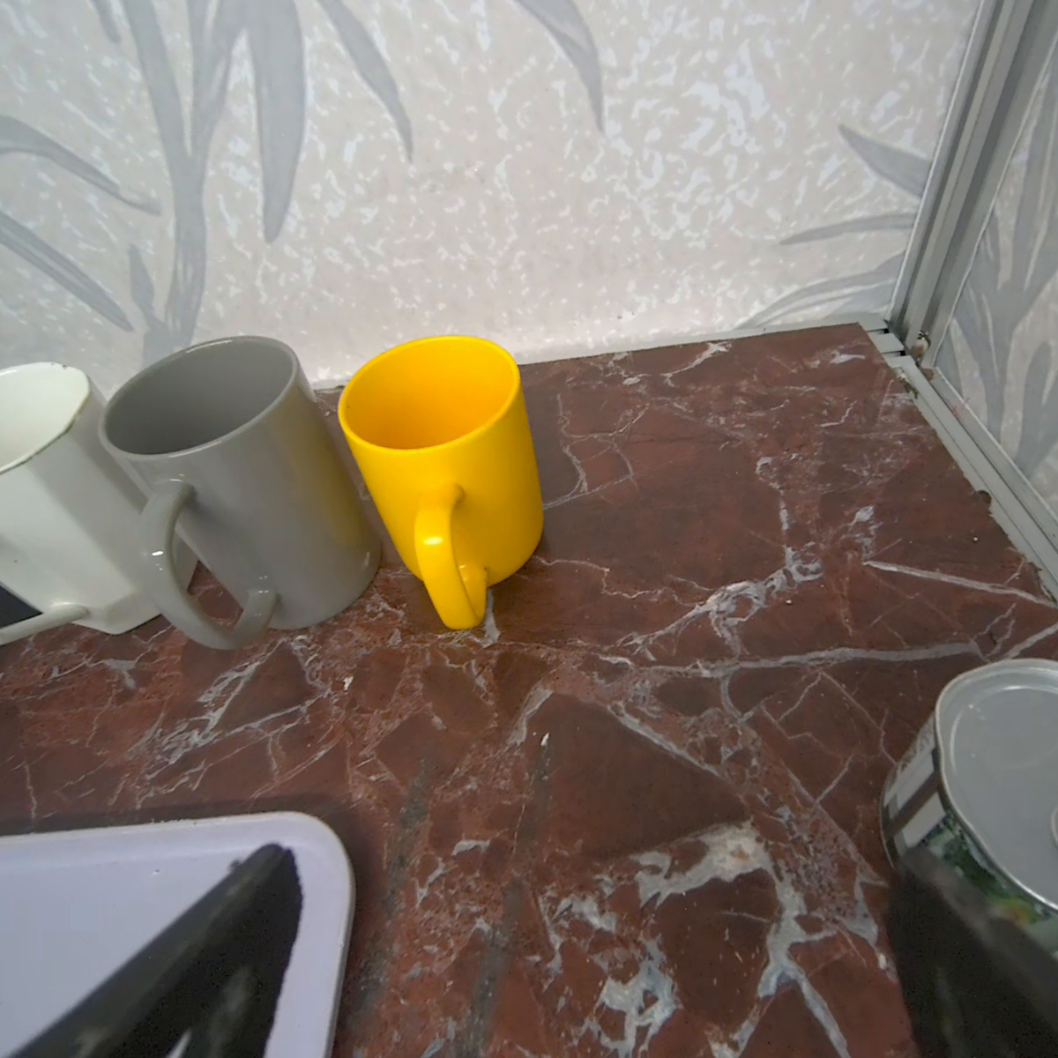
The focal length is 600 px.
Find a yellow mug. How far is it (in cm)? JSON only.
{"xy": [432, 406], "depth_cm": 30.4}
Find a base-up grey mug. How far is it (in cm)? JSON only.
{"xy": [249, 446], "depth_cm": 23.7}
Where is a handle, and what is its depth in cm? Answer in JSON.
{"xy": [174, 494], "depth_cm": 22.9}
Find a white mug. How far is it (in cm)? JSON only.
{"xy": [3, 428], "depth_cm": 28.3}
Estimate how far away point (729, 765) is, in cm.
24.8
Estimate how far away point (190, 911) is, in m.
0.078
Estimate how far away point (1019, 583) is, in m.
0.290
